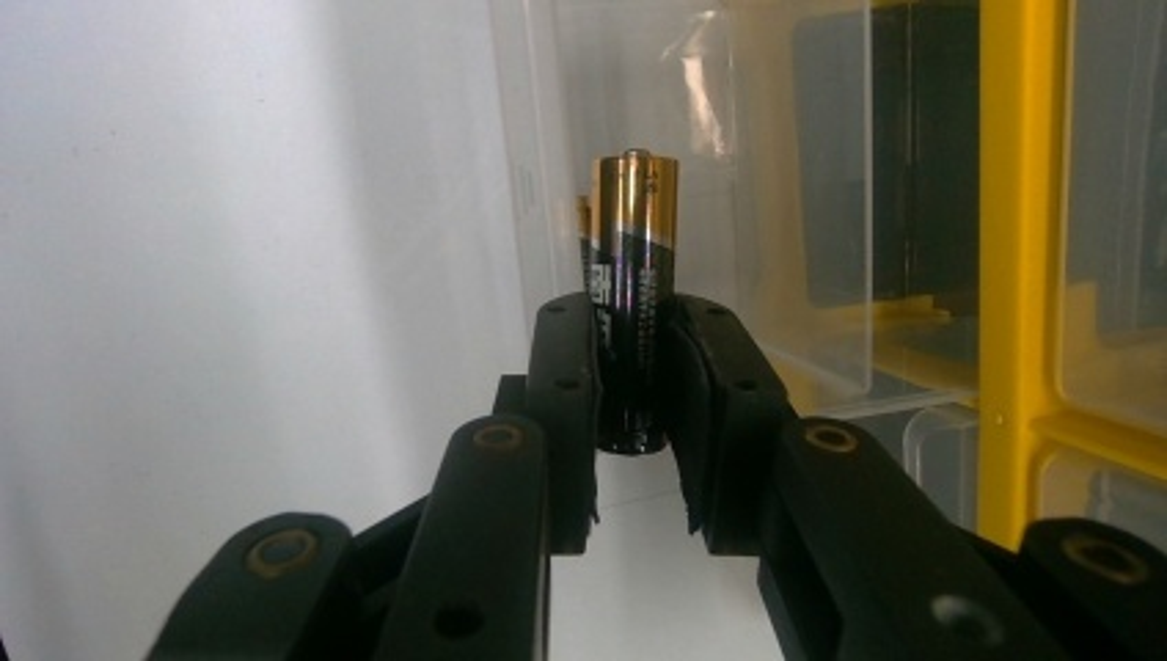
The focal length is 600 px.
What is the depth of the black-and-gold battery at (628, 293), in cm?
8.9
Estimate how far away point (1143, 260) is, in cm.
10.3
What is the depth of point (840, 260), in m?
0.193
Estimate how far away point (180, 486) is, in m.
0.216
